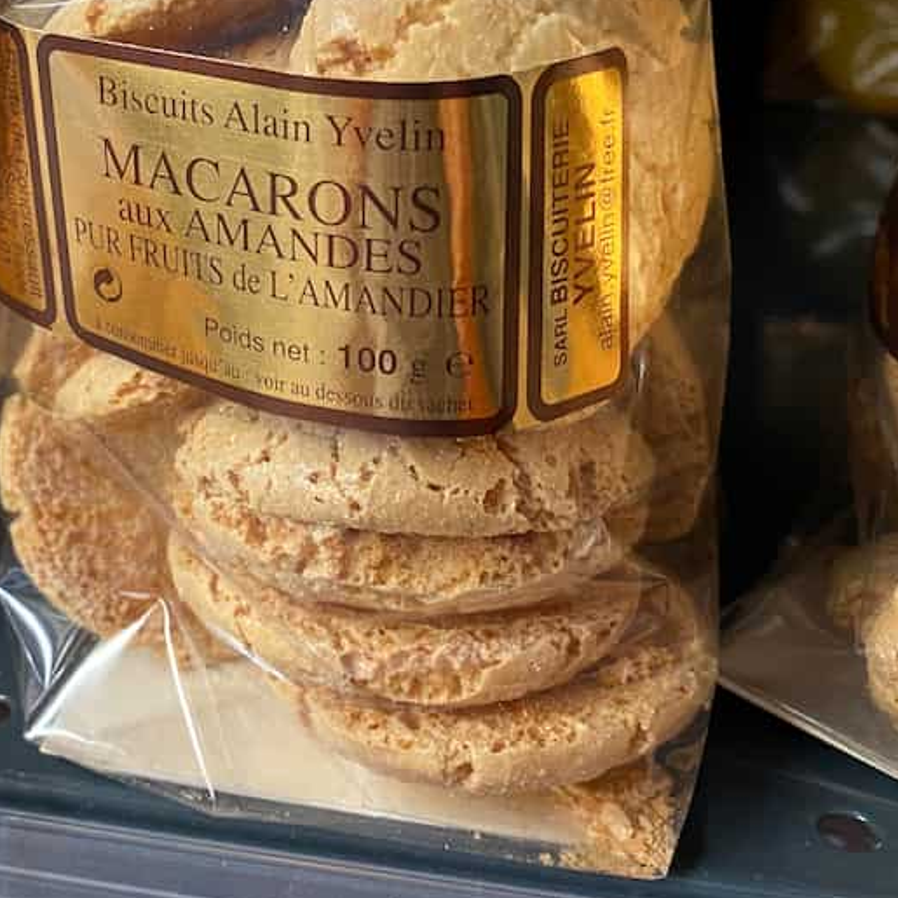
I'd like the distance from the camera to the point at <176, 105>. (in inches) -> Estimated at 10.4 in.
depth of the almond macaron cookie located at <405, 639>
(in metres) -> Approximately 0.269 m.
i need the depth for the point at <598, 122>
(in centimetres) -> Roughly 25.9 cm.
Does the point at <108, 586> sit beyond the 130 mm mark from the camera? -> Yes
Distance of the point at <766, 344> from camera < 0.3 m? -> No
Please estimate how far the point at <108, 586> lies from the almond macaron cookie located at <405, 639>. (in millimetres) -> My estimate is 50 mm.
